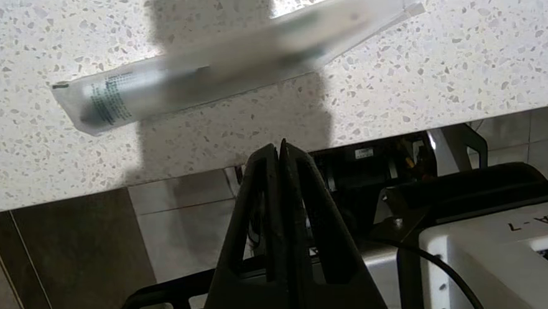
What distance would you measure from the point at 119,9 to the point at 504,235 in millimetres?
359

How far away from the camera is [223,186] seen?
3.997ft

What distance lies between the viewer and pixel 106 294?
2.863 feet

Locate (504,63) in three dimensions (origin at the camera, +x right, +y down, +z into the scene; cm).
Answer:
(14.3, -5.6, 26.6)

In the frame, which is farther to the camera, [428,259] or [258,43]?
[428,259]

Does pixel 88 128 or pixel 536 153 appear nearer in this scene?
pixel 88 128

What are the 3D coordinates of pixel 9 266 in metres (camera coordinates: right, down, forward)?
(-0.390, 0.165, 0.563)

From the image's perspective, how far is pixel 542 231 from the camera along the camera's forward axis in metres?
0.364

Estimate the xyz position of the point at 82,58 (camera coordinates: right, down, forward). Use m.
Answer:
(-0.115, -0.057, 0.239)

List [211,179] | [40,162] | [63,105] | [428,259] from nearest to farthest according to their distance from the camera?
[63,105]
[40,162]
[428,259]
[211,179]

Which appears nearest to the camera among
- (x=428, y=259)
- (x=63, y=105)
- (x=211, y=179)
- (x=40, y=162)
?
(x=63, y=105)

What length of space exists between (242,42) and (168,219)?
106.6 centimetres

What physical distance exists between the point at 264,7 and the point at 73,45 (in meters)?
0.115

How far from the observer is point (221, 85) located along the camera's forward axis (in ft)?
0.795

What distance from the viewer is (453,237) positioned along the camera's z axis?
380 millimetres

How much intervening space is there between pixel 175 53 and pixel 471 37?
0.588 ft

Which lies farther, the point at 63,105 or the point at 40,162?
the point at 40,162

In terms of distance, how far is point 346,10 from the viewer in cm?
24.3

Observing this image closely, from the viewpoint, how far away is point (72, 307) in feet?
2.360

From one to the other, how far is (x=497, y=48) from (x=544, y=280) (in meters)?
0.179

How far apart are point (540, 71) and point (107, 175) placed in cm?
28.5

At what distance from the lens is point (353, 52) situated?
10.02 inches

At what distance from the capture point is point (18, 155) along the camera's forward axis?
25.1cm
